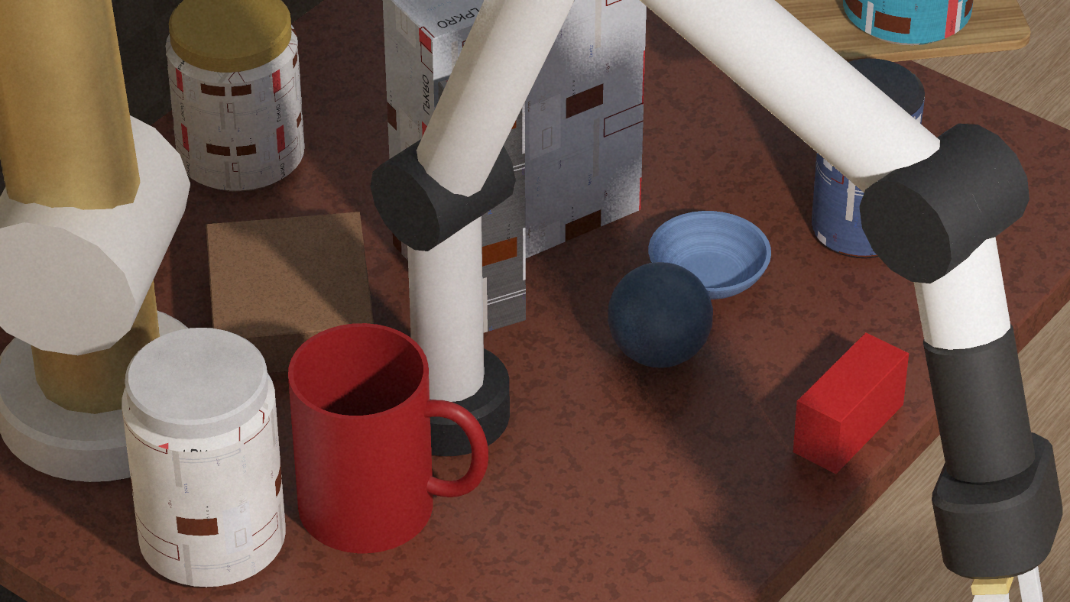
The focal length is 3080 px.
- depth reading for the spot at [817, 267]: 203 centimeters
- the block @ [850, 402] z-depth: 187 centimeters
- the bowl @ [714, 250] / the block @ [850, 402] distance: 21 centimeters
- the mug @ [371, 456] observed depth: 179 centimeters
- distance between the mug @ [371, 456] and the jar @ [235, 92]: 35 centimeters
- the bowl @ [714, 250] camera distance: 204 centimeters
